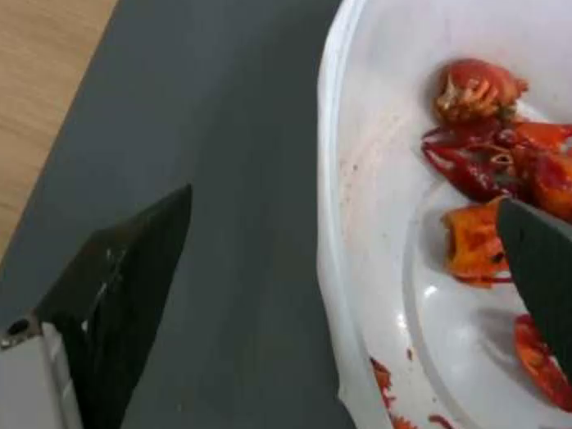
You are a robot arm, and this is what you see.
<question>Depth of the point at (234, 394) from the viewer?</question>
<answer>19.1 cm.</answer>
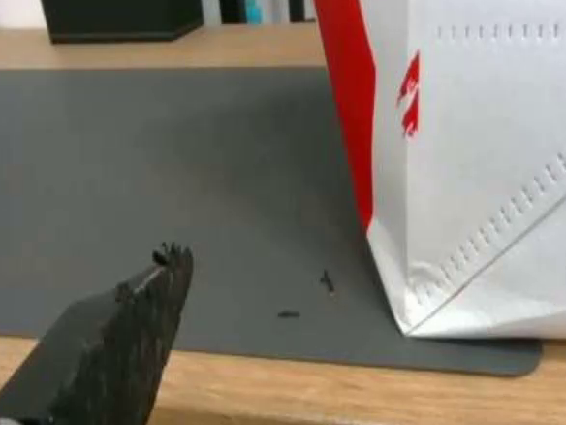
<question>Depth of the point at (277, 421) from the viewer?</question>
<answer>19.9 cm.</answer>
